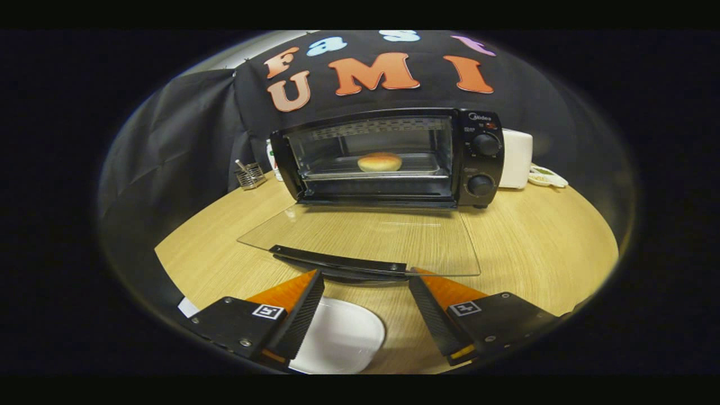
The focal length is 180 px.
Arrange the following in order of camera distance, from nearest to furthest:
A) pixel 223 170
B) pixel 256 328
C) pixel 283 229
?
1. pixel 256 328
2. pixel 283 229
3. pixel 223 170

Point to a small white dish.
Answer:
(547,177)

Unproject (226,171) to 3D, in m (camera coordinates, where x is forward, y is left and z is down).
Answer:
(0.826, 0.810, -0.260)

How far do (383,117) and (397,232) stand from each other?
174 millimetres

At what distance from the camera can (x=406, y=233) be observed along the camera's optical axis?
0.235 meters

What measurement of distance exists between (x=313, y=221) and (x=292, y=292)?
20.4 cm

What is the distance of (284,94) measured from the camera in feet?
2.306

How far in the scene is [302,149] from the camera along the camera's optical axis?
0.303m

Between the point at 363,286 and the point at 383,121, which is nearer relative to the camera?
the point at 363,286

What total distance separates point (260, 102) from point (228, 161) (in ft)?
1.438

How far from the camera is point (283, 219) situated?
0.324m

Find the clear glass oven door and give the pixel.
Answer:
[365, 236]

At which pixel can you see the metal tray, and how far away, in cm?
[416, 166], 27.4 cm

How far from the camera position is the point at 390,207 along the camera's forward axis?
27.3 cm

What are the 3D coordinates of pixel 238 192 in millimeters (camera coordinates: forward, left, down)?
(590, 490, -80)

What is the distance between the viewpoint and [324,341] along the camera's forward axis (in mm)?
118

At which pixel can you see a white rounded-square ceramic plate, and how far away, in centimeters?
[340, 340], 11.8 centimeters

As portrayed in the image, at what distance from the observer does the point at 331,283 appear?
0.180 m

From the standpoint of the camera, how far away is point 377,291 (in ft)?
0.535

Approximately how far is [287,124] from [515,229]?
1.052 metres

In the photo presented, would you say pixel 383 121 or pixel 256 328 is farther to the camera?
pixel 383 121
